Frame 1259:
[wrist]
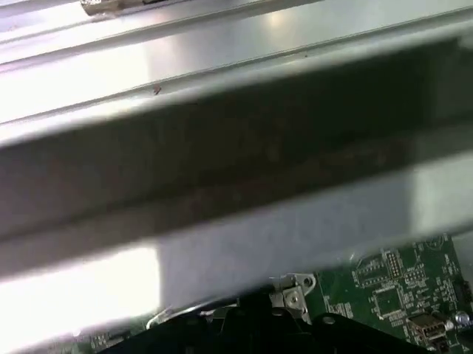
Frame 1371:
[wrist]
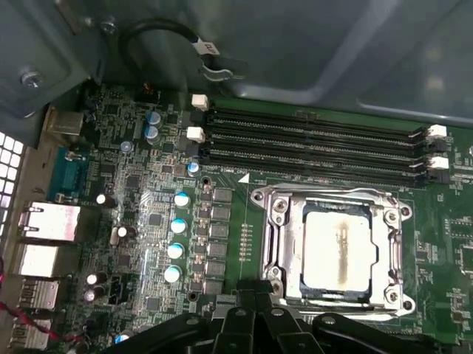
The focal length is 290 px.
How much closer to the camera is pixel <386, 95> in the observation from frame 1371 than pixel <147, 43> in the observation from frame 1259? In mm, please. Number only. 29
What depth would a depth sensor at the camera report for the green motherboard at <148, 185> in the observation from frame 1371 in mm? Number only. 175
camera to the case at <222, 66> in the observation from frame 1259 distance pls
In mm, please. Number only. 207
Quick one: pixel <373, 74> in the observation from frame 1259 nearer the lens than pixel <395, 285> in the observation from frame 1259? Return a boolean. False
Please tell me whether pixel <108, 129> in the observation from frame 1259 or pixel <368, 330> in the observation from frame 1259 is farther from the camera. pixel <108, 129> in the observation from frame 1259
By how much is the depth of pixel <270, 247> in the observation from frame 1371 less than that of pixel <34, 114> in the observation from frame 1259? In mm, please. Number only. 27
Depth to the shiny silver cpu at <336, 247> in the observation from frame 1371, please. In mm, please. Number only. 170
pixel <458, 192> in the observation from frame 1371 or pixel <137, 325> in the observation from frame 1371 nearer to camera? pixel <137, 325> in the observation from frame 1371
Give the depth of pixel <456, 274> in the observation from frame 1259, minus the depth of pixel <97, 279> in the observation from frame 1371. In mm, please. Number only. 33
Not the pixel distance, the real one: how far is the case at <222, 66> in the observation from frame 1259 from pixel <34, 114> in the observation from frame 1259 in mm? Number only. 134
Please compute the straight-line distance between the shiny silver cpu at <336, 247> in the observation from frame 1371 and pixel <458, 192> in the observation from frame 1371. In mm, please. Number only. 97
